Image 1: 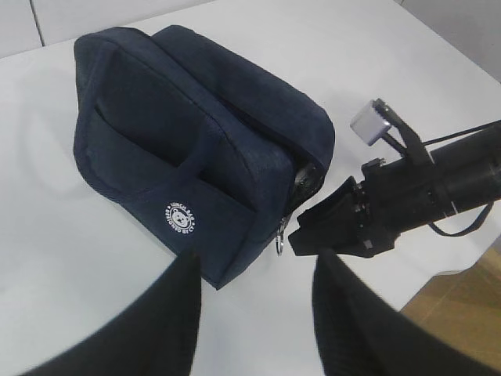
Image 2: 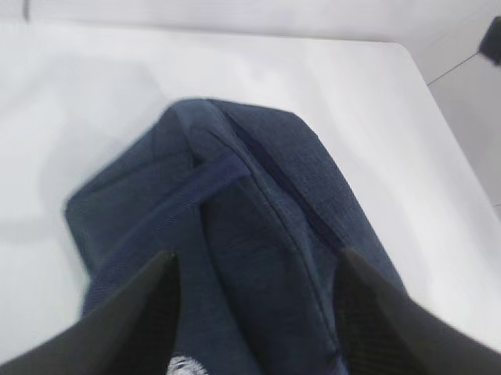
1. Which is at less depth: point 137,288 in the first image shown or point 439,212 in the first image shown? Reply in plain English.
Looking at point 137,288 in the first image shown and point 439,212 in the first image shown, the camera sits closer to point 439,212 in the first image shown.
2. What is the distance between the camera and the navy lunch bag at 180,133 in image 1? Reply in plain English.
In camera coordinates, the navy lunch bag at 180,133 in image 1 has a depth of 30.7 centimetres.
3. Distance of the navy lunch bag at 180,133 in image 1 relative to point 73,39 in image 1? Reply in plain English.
The distance of point 73,39 in image 1 from the navy lunch bag at 180,133 in image 1 is about 38.4 centimetres.
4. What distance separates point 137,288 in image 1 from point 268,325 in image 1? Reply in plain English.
The segment joining point 137,288 in image 1 and point 268,325 in image 1 has a length of 14.6 centimetres.
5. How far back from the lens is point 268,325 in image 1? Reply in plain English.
Point 268,325 in image 1 appears at a camera distance of 41.8 centimetres.
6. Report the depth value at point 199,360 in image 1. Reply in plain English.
The z-distance from the camera to point 199,360 in image 1 is 38.8 centimetres.
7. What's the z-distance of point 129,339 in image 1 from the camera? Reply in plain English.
In camera coordinates, point 129,339 in image 1 has a depth of 7.2 centimetres.
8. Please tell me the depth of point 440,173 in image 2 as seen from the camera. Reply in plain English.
The camera is separated from point 440,173 in image 2 by 63.5 centimetres.
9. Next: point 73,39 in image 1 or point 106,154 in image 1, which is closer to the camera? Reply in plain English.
Measured from the camera, the closer of point 73,39 in image 1 and point 106,154 in image 1 is point 106,154 in image 1.
